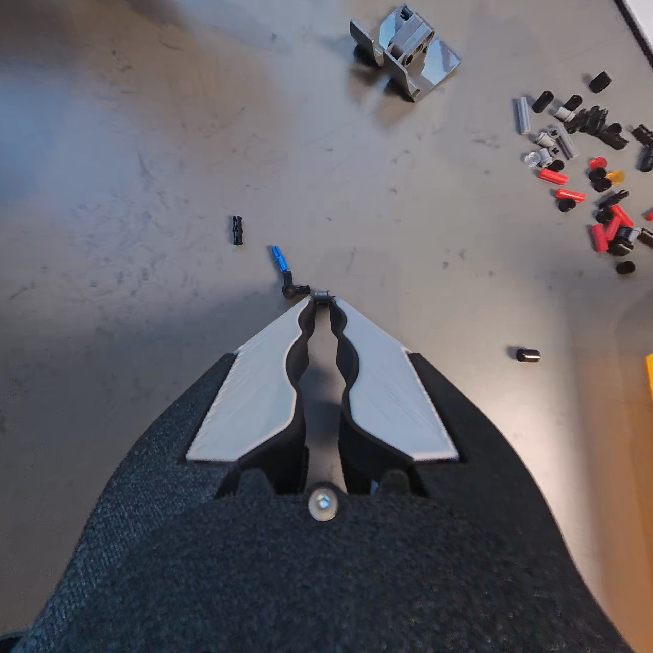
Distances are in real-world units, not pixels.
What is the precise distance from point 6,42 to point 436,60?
26.9cm

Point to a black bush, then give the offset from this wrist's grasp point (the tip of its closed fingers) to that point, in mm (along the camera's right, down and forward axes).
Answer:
[528,354], offset (108, 30, -5)

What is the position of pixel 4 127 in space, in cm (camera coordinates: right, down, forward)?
(-19.2, -11.9, 16.4)

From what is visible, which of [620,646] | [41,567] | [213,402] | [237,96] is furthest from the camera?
[237,96]

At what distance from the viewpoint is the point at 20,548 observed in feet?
0.446

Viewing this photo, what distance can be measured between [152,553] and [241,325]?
0.116 m

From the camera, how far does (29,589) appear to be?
0.134m

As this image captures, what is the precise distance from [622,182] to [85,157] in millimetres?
326

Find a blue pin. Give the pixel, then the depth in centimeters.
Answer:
(280, 259), 15.3 centimeters

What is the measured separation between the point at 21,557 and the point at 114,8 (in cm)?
32.1

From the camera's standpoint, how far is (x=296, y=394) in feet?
0.261

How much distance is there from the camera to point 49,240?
0.156 metres

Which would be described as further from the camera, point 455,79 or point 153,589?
point 455,79

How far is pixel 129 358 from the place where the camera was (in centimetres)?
14.9

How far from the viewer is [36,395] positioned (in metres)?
0.146

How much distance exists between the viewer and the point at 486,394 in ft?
0.497

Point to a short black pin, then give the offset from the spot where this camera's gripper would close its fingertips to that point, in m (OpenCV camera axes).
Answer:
(237,230), offset (-0.050, -0.040, 0.002)

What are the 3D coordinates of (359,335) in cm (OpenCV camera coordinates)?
(1.3, 0.4, 10.4)

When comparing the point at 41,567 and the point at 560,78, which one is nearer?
the point at 41,567

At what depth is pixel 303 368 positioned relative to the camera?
10.6 cm
